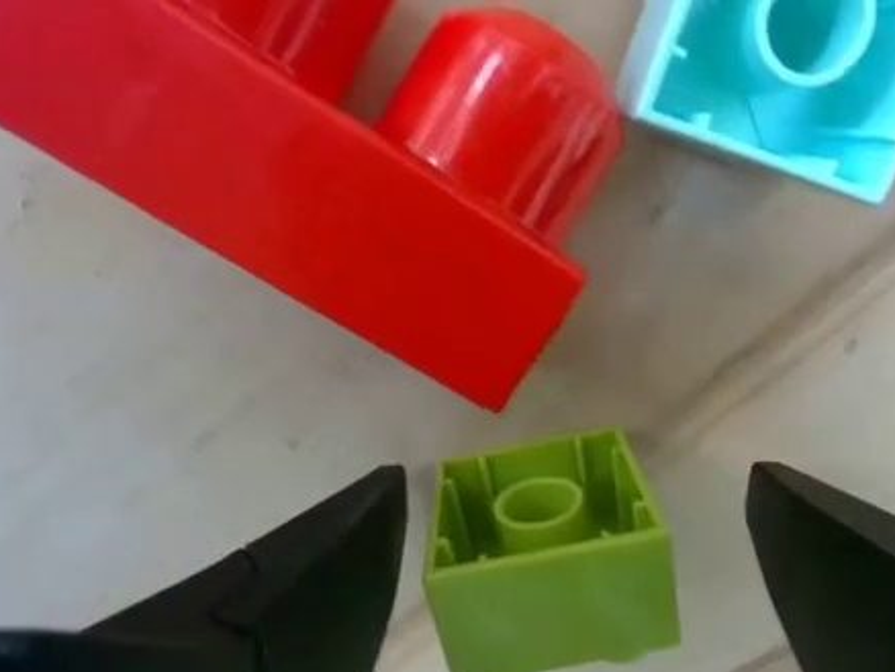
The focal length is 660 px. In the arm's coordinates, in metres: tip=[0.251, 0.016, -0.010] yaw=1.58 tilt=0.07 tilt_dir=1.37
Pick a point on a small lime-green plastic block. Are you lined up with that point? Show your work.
Small lime-green plastic block: pixel (548, 552)
Where the gripper would land: (583, 488)
Offset right in the image: about -0.008 m
Offset up in the image: about 0.004 m
Image right, in the arm's axes = (cos(yaw), sin(yaw)) = (cos(1.58), sin(1.58)) = (-0.009, 1.000)
Image up, in the arm's axes = (-sin(yaw), cos(yaw)) = (-1.000, -0.009)
Move = offset right * image right + offset up * image up = -0.008 * (-0.009, 1.000) + 0.004 * (-1.000, -0.009) = (-0.004, -0.008) m
Target = tip + move = (0.251, 0.016) + (-0.004, -0.008) = (0.247, 0.008) m
Length of the move = sqrt((-0.004)^2 + (-0.008)^2) = 0.009 m
Lined up (within 0.02 m)? 0.009 < 0.02, so yes
